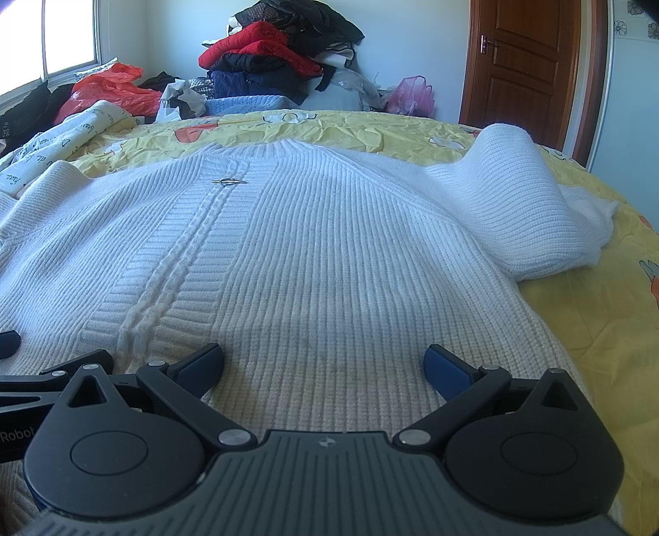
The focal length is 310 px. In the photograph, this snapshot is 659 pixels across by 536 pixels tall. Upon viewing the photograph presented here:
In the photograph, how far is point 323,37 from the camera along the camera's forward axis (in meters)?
1.387

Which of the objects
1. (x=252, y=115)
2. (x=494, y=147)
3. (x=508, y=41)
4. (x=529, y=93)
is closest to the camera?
(x=494, y=147)

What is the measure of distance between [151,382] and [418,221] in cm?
20.6

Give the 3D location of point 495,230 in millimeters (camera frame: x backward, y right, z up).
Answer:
(-208, 130, 35)

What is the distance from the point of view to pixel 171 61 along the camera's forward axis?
1.863 metres

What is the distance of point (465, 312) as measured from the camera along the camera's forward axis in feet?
0.511

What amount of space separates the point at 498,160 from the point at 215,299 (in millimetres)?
240

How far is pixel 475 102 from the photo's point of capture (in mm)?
1687

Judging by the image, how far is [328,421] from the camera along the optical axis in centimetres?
11.4

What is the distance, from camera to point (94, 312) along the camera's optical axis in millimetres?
151

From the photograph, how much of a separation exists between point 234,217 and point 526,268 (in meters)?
0.219

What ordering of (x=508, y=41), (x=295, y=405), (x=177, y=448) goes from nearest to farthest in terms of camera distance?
(x=177, y=448) < (x=295, y=405) < (x=508, y=41)

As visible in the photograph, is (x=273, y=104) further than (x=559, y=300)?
Yes

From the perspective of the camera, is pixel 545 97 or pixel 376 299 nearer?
pixel 376 299

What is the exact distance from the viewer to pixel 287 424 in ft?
0.368

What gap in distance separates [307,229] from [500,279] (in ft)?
0.444

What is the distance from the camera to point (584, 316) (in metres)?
0.155

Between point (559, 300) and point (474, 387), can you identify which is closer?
point (474, 387)

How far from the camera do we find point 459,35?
1.441 meters

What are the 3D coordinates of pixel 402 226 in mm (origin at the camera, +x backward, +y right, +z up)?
(-222, 57, 37)

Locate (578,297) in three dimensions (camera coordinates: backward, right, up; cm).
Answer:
(-16.7, 18.4, -1.6)

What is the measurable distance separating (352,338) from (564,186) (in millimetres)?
413

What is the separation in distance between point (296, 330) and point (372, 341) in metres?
0.037
